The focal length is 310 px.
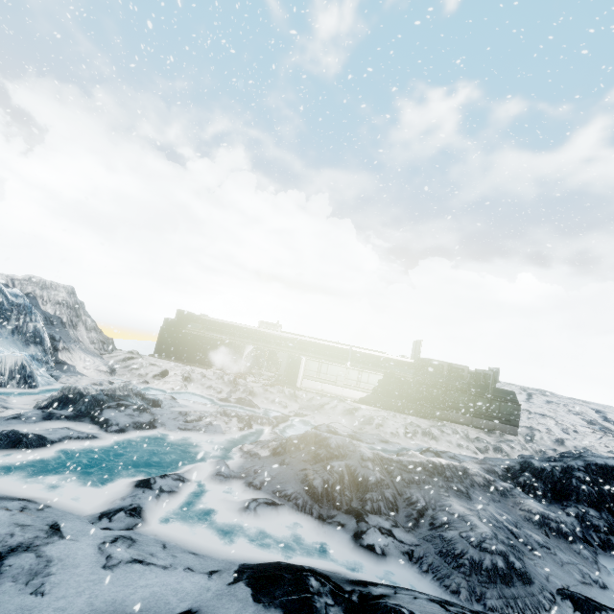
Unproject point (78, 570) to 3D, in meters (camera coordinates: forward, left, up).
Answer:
(5.19, 3.87, -4.45)

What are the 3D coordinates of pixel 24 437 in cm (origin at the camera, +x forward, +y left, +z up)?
(942, 867, -402)

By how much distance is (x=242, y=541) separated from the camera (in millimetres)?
7586

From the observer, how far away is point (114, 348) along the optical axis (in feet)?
88.0

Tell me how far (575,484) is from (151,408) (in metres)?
19.6

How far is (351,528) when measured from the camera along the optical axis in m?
8.54

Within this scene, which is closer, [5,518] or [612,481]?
[5,518]

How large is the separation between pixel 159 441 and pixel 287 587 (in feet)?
29.7

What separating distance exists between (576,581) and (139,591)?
11.0 meters

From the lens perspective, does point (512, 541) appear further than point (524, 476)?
No

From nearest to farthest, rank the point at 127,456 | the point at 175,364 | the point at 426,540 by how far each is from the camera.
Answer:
the point at 426,540
the point at 127,456
the point at 175,364

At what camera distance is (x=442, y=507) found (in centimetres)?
966

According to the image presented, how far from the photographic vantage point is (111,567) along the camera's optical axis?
540cm

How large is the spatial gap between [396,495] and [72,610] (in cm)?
861

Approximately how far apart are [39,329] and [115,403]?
416 inches

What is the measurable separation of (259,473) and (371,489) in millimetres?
3802

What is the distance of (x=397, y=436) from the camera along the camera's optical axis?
66.2 feet

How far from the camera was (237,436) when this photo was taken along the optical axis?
1467cm

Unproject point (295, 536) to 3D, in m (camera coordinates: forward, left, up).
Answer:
(8.14, 0.32, -6.09)

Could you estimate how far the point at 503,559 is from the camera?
7680mm

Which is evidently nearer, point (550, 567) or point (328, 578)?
point (328, 578)

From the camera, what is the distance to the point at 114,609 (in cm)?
461

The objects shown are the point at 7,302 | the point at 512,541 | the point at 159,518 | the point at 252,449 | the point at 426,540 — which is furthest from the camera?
the point at 7,302
